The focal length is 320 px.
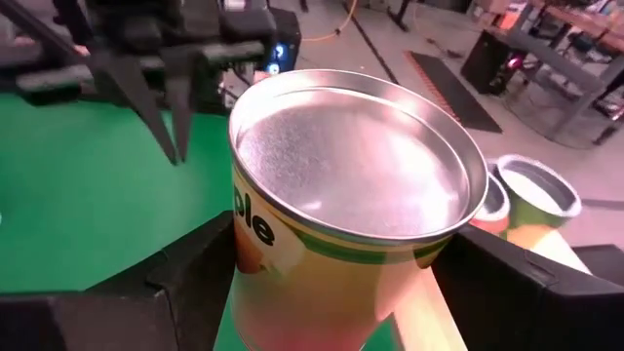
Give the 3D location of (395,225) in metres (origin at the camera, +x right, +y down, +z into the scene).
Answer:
(0.020, 0.012, 0.077)

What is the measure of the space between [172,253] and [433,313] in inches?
7.78

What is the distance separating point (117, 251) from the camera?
34.5cm

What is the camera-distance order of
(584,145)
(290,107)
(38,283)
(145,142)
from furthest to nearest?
(584,145), (145,142), (38,283), (290,107)

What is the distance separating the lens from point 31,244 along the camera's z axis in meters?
0.331

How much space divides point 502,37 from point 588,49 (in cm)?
77.9

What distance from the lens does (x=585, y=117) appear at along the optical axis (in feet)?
10.410

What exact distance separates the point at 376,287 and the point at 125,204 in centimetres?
39.9

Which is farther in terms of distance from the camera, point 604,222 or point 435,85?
point 435,85

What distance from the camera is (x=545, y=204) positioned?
0.238 metres

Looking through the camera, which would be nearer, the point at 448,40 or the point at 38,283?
the point at 38,283

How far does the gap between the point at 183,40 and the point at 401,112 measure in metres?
0.188

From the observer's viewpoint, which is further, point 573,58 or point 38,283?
point 573,58

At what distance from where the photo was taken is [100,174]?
41.9 cm

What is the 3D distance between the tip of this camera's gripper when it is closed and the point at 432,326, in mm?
145

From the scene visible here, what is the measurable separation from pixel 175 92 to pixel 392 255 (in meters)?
0.202

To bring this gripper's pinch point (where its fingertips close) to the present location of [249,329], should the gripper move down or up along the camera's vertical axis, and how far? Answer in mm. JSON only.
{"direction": "down", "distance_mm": 33}

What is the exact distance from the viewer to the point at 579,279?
6.3 cm

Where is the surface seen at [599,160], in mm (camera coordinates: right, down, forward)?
(2418, -136, 2634)

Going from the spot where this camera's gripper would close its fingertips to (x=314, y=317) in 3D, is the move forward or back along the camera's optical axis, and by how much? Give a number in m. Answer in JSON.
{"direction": "back", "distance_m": 0.022}

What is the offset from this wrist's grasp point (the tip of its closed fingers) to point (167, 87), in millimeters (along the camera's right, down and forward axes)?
(-111, -81, 111)

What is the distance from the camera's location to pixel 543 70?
348.9 cm

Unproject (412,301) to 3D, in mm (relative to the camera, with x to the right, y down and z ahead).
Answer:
(71, 86, 219)

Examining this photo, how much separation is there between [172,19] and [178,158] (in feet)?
0.318

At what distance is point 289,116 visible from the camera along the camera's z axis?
9.4cm

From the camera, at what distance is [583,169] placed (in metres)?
2.456

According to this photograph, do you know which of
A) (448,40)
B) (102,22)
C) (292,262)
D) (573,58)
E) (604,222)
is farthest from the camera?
(448,40)
